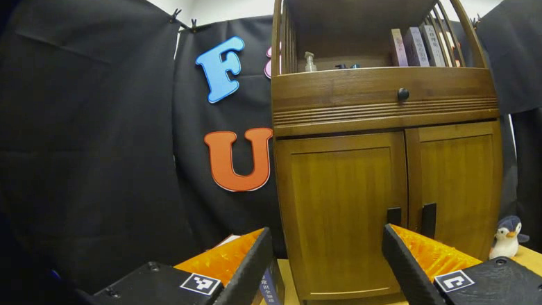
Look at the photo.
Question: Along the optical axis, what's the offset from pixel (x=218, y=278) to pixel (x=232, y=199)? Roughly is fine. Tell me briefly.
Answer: 34 inches more distance.

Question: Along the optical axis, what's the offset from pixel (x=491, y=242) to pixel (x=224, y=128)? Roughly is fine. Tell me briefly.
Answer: 25 inches more distance.

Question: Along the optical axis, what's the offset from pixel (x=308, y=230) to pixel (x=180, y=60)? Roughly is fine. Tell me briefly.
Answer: 21 inches more distance.

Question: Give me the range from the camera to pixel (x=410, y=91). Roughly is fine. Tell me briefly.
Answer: Looks like 14 inches.

